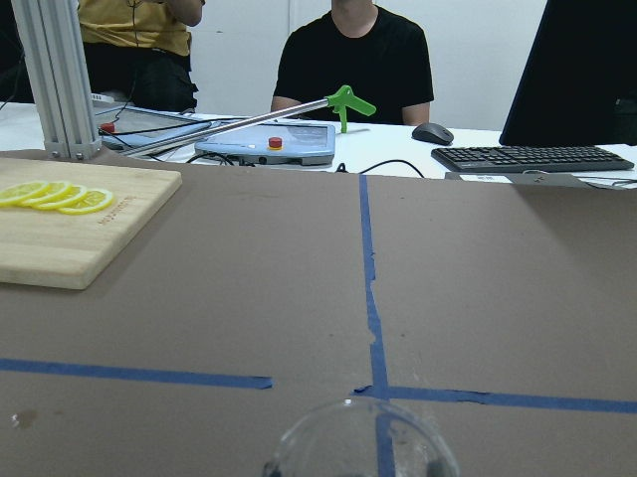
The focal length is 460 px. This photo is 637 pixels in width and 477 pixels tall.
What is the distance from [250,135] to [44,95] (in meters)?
0.489

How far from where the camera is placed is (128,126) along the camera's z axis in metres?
1.048

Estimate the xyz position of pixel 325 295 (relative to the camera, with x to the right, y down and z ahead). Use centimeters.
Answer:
(0.5, 5.0, 39.1)

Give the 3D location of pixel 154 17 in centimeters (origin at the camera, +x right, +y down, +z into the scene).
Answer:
(-55.3, -73.9, 154.3)

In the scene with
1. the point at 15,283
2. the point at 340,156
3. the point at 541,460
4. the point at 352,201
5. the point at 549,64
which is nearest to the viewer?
the point at 541,460

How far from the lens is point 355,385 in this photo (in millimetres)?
305

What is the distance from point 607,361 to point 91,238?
0.437m

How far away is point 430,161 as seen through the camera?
1034 mm

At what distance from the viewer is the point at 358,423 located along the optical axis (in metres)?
0.274

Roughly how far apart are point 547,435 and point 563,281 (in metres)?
0.194

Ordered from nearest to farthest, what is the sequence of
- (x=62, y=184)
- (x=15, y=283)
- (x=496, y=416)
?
(x=496, y=416) < (x=15, y=283) < (x=62, y=184)

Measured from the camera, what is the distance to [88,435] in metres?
0.260

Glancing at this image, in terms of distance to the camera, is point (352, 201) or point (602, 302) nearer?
point (602, 302)

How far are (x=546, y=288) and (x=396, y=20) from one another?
1.206m

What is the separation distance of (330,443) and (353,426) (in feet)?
0.063

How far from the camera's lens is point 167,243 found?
0.452 meters

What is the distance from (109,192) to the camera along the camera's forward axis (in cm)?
50.3

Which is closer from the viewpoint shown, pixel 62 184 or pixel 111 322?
pixel 111 322

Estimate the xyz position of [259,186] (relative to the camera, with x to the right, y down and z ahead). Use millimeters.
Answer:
(-78, -66, 595)

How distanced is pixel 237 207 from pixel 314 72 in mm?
1005

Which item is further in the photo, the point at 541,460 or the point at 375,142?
the point at 375,142

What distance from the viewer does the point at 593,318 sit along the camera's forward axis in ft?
1.253

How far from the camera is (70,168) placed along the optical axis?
569 millimetres
